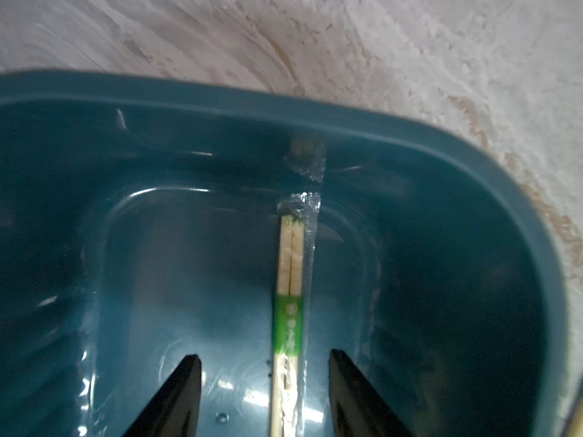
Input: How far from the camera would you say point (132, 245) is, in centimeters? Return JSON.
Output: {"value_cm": 10.7}
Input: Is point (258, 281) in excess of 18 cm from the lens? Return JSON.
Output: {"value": false}
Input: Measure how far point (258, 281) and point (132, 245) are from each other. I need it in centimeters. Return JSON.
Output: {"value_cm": 6.2}
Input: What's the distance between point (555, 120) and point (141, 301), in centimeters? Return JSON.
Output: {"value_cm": 21.5}
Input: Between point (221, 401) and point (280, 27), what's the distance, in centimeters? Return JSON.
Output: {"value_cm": 16.9}
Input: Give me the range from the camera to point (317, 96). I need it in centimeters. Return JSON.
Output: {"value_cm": 11.5}
